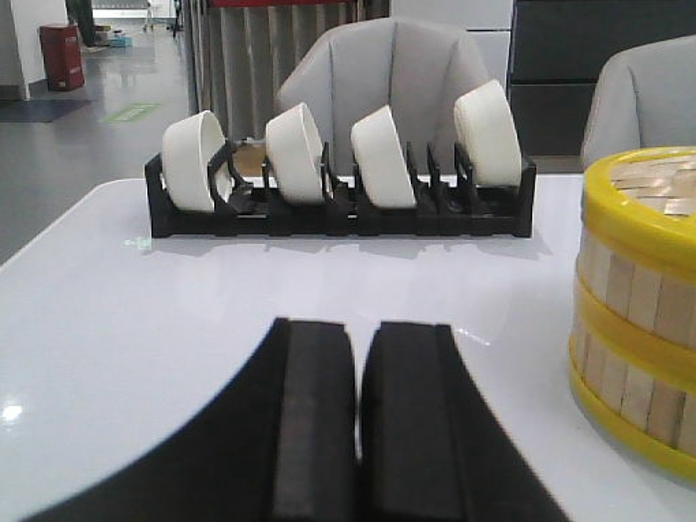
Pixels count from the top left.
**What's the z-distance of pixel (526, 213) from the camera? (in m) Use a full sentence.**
The distance from the camera to pixel (526, 213) is 0.696 m.

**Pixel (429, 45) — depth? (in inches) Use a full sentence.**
Along the camera's viewing axis, pixel (429, 45) is 58.9 in out.

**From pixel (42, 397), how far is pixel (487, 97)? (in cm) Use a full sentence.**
The distance separating pixel (42, 397) and pixel (487, 97) is roughly 49.3 cm.

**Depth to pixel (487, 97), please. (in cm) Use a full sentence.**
From where the picture was taken, pixel (487, 97) is about 68.8 cm away.

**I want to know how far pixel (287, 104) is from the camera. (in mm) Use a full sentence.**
Measured from the camera, pixel (287, 104) is 1487 mm away.

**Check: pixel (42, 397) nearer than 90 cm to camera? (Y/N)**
Y

